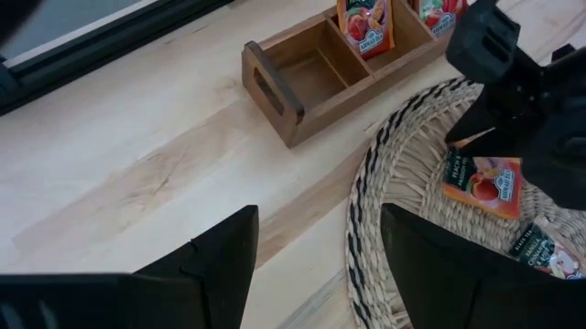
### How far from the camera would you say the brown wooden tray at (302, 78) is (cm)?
27.8cm.

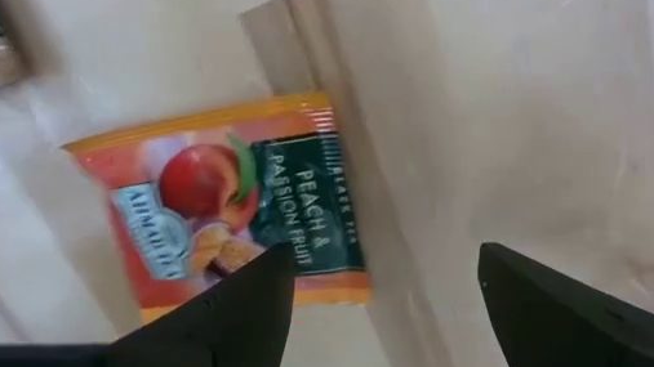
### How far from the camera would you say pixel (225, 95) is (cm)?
11.1cm.

